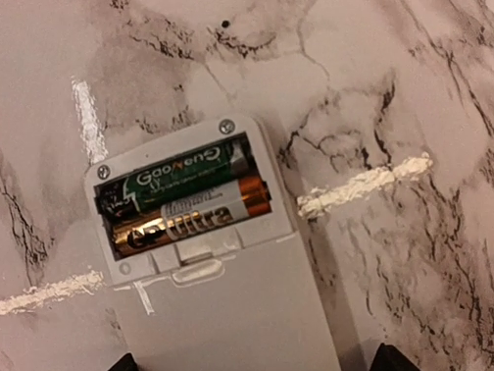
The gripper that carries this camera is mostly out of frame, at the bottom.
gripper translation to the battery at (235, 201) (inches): left by 0.3, then up by 2.0, then forward by 0.5
